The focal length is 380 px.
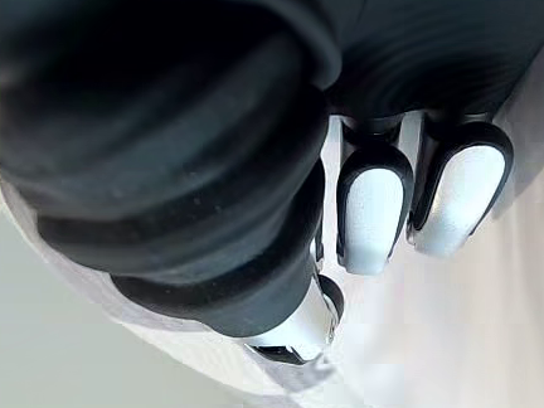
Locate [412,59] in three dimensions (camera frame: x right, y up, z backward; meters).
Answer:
(0.032, 0.032, -0.085)

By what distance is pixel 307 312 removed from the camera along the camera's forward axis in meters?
0.092

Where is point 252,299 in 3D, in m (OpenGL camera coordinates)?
(-0.004, -0.018, -0.073)

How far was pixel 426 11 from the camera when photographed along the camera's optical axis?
7.9 cm

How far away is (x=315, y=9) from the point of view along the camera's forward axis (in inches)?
2.62

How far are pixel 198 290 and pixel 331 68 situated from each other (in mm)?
47

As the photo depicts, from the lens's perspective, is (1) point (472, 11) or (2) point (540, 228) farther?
(2) point (540, 228)

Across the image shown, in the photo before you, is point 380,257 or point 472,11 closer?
point 472,11

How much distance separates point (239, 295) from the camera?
0.234ft

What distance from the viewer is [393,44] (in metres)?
0.083

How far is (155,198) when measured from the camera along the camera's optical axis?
0.187 ft

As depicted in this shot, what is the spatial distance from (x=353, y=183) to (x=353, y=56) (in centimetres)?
2.7

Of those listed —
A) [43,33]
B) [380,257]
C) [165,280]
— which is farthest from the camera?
[380,257]

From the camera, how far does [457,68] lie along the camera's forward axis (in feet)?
0.284

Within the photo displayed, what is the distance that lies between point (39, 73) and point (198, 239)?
0.095 feet

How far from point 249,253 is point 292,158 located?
0.019 metres

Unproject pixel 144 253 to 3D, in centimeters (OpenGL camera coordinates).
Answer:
(-2.0, -0.8, -6.2)

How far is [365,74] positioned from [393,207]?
0.031m

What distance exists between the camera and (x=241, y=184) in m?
0.059

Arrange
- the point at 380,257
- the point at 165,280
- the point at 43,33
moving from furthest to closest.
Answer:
the point at 380,257 → the point at 165,280 → the point at 43,33

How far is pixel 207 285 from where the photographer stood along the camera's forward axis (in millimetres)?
69

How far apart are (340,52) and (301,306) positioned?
5.5cm

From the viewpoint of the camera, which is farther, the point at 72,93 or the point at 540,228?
the point at 540,228
